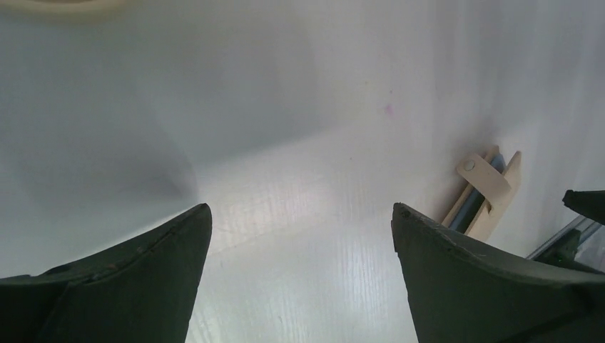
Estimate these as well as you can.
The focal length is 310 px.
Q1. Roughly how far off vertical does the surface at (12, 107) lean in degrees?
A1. approximately 90 deg

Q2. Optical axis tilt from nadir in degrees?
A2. approximately 35 deg

